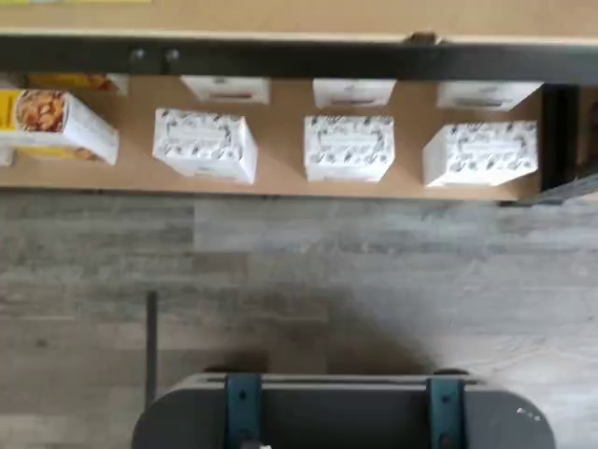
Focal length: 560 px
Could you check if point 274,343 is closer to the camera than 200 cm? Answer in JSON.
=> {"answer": true}
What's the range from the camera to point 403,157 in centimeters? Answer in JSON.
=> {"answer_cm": 93.7}
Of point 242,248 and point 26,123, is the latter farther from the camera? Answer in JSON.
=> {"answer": false}
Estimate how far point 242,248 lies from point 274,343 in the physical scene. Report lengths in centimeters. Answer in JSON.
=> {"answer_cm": 18.1}
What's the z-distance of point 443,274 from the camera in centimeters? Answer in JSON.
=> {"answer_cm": 100.6}
